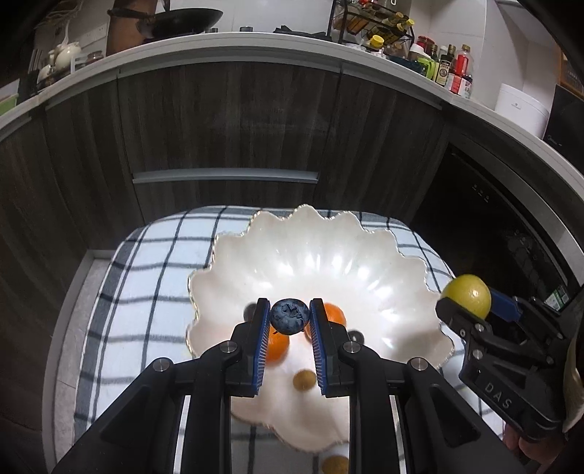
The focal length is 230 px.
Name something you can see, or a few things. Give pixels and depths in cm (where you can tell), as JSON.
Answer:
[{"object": "blueberry", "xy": [289, 316], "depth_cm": 11.3}, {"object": "checked cloth", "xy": [146, 277], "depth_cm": 26.1}, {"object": "small brownish fruit", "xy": [334, 465]}, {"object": "white scalloped bowl", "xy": [328, 255], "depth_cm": 31.2}, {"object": "small olive-coloured fruit", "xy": [303, 379], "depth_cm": 18.7}]

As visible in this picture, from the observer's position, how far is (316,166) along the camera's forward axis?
629 millimetres

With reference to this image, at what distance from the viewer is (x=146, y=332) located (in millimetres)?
211

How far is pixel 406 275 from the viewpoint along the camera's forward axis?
10.68 inches

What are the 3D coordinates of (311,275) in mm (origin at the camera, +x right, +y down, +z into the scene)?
(31, 37, 305)

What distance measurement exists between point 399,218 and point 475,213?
35.9cm

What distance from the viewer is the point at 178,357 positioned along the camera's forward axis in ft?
0.661

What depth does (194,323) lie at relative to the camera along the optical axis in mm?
177

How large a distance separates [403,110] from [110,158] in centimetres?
88.8

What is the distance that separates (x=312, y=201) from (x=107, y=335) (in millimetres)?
658

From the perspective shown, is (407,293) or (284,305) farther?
(407,293)

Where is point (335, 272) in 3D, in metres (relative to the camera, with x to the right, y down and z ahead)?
(0.066, 0.034, 0.309)

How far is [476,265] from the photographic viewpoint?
475 mm

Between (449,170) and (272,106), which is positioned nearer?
(272,106)

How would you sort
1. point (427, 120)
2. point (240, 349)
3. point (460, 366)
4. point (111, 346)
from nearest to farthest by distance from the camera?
point (240, 349) < point (111, 346) < point (460, 366) < point (427, 120)

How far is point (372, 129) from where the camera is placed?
0.547m

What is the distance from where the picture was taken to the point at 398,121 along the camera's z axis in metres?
0.528

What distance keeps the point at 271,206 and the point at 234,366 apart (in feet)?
2.189
